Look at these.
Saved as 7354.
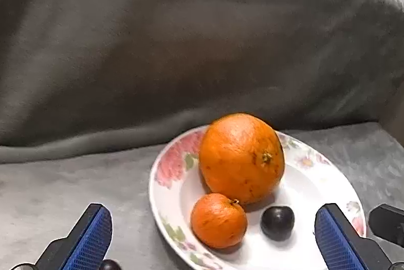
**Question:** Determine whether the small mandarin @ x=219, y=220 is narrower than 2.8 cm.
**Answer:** nope

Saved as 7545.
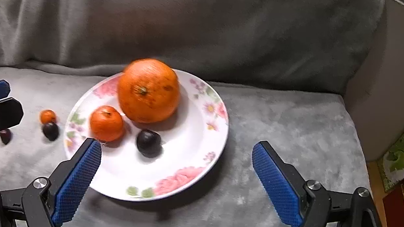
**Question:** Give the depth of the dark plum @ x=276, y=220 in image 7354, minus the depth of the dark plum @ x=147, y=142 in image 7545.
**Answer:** 3.6 cm

